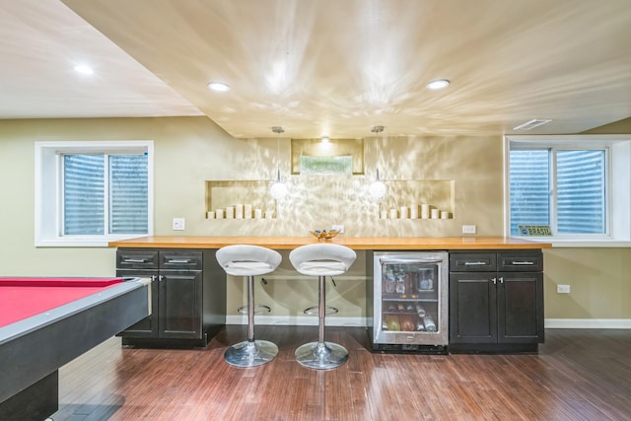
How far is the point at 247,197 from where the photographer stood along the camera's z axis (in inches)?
136

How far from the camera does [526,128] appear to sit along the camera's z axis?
9.79 ft

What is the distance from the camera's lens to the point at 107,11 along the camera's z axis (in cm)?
122

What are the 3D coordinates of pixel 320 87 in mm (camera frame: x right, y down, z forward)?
(35, -801, 1955)

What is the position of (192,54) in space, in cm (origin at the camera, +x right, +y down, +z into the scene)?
(-64, -81, 156)

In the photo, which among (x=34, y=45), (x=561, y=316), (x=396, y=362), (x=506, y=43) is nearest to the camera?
(x=506, y=43)

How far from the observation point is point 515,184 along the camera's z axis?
3.42 metres

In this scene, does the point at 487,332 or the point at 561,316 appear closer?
the point at 487,332

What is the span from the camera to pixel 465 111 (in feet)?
8.07

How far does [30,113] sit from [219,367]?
10.9 ft

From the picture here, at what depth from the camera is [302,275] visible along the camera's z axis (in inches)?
130

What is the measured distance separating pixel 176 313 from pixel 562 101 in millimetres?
3523

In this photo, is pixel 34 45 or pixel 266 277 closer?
pixel 34 45

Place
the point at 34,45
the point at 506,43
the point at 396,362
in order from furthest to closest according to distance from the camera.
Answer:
the point at 396,362 → the point at 34,45 → the point at 506,43

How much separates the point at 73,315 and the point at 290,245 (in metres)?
1.58

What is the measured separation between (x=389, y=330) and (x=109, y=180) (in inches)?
138

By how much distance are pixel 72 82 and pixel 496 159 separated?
4.01 metres

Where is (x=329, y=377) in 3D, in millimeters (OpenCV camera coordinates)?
(104, 1216, 2193)

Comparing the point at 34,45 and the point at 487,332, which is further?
the point at 487,332

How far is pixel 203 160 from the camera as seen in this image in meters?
3.33

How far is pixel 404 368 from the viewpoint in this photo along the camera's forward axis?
92.6 inches

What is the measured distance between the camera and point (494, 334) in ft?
8.34

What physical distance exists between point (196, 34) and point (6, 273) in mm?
3809
